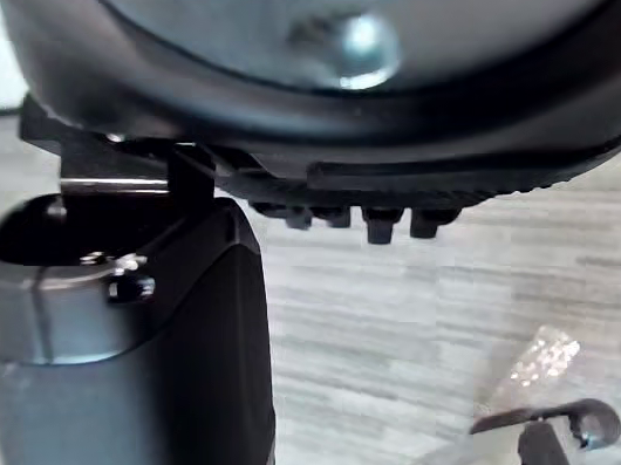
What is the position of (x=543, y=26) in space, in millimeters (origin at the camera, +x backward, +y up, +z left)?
(-47, 28, -31)

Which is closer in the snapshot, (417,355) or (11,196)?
(417,355)

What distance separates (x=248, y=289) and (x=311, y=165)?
0.03 meters

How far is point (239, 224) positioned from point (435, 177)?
0.140ft

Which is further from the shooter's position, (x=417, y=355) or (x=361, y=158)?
(x=417, y=355)

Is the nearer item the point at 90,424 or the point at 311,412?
the point at 90,424

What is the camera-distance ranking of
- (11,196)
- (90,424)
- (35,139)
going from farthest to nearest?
(11,196) → (35,139) → (90,424)

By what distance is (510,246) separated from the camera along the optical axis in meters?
0.57

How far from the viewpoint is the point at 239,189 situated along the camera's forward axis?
0.266 feet

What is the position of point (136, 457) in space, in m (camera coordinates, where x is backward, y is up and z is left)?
(-0.053, -0.034, 0.026)

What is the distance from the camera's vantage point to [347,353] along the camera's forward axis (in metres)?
0.60

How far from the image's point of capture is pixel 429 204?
8.7 centimetres

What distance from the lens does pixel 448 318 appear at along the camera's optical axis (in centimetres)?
56.3

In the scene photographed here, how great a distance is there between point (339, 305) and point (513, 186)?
1.885 feet

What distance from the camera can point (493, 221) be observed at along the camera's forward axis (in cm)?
59.0

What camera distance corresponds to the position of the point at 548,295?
1.752 ft

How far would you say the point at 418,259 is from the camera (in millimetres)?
606

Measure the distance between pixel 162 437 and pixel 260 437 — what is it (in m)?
0.03

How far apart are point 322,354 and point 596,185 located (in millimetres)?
540

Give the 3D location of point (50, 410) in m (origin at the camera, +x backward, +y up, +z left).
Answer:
(-0.051, -0.025, 0.037)

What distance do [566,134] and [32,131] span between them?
0.10m

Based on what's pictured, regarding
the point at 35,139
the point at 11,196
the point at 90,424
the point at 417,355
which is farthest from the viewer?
the point at 11,196

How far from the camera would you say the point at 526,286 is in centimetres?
54.7
